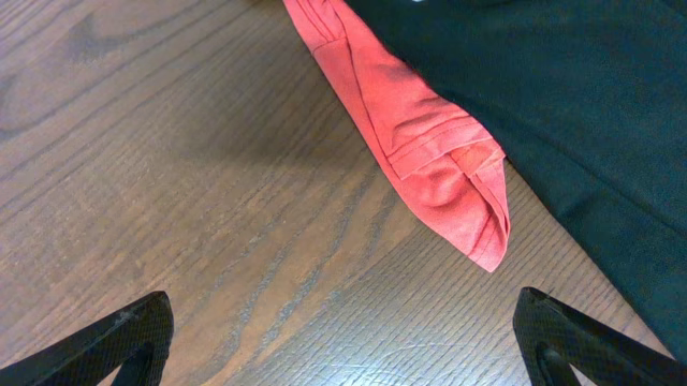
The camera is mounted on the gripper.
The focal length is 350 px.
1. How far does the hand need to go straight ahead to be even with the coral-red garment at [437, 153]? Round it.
approximately 5 inches
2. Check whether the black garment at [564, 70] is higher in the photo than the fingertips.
yes
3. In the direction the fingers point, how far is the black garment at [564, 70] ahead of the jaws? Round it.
approximately 7 inches
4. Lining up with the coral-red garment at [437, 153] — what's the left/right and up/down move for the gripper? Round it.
2 inches to the right, then 0 inches up
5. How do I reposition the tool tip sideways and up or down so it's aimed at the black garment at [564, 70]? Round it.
6 inches to the right, then 2 inches up
